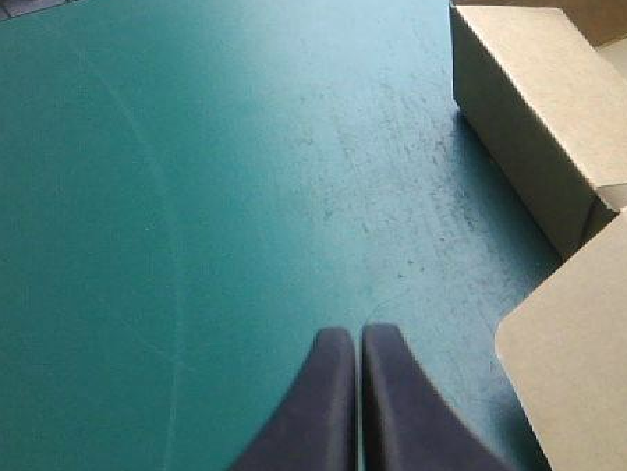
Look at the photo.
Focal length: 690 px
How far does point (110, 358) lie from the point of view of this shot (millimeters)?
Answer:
around 506 mm
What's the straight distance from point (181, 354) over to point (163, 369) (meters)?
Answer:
around 0.015 m
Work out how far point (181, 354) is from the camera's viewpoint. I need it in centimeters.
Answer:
around 49.6 cm
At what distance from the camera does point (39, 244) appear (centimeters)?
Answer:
around 57.7 cm
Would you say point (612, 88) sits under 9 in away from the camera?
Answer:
no
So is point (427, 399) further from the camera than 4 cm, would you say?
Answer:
yes
